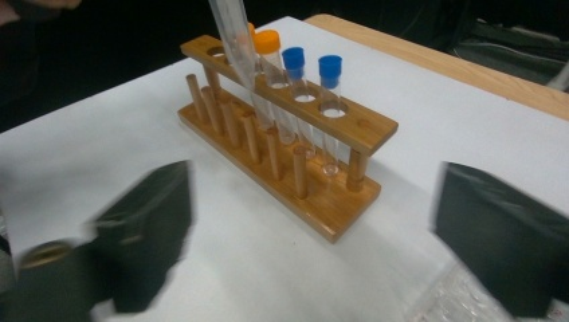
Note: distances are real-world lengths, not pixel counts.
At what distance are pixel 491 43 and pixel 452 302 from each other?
6.487 ft

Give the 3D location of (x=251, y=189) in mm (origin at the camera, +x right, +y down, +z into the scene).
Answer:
(-31, 28, 282)

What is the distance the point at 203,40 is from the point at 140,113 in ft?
0.448

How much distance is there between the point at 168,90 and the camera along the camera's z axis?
0.412 m

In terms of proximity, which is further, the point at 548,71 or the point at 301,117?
the point at 548,71

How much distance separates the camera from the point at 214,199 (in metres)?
0.277

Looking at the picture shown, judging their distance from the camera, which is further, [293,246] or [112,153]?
[112,153]

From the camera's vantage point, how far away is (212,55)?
1.004ft

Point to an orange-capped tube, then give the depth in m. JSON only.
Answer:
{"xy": [267, 42], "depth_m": 0.220}

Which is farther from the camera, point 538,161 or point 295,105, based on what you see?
point 538,161

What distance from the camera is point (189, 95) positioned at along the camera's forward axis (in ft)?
1.314

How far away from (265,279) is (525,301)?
0.596 feet

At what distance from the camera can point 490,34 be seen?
173.5cm

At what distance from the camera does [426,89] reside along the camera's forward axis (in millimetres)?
376

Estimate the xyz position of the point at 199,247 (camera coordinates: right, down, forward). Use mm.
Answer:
(-70, 73, 243)

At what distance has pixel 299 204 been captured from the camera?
0.248 meters

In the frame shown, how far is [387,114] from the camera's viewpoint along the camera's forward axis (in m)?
0.345

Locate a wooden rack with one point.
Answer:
(295, 148)

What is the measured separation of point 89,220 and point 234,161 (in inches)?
5.68
